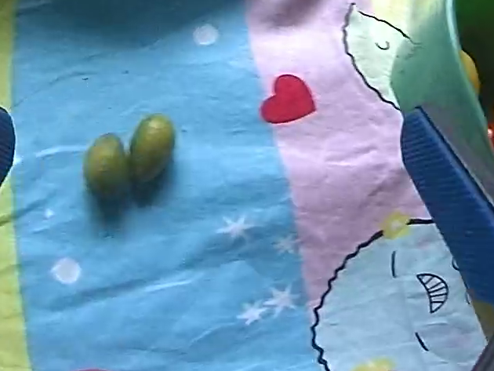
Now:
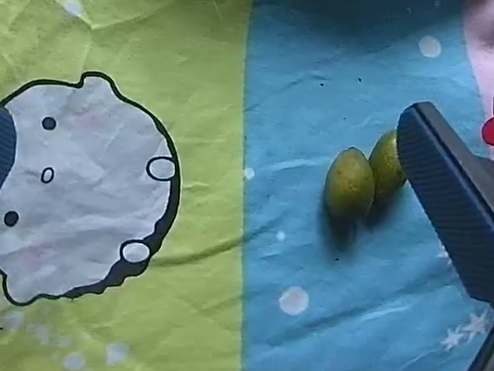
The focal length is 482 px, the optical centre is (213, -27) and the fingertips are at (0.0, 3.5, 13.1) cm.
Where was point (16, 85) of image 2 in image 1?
out of view
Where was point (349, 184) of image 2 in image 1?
[96, 165]
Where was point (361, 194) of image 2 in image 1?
[110, 174]
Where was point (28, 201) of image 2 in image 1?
out of view
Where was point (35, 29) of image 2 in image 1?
out of view
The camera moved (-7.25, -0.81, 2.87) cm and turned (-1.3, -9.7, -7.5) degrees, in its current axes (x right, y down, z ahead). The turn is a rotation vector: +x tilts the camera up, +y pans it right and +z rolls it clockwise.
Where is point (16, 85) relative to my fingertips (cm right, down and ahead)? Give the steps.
Same point in image 1: out of view, so can't triangulate
Estimated depth ≈ 13.2 cm
Right of the camera ≈ -5.9 cm
Down from the camera ≈ 3.3 cm
Offset = (right, down, depth) - fingertips = (-5.9, 3.3, 13.2) - (0.0, 3.5, 13.1) = (-5.9, -0.2, 0.1) cm
Would the fingertips close on that exact spot? no
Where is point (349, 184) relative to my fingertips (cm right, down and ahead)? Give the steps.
Same point in image 1: (96, 165)
Lens distortion: too large to triangulate
Estimated depth ≈ 15.5 cm
Right of the camera ≈ 4.8 cm
Down from the camera ≈ 7.5 cm
Offset = (right, down, depth) - fingertips = (4.8, 7.5, 15.5) - (0.0, 3.5, 13.1) = (4.8, 4.0, 2.4) cm
Would the fingertips close on that exact spot? no
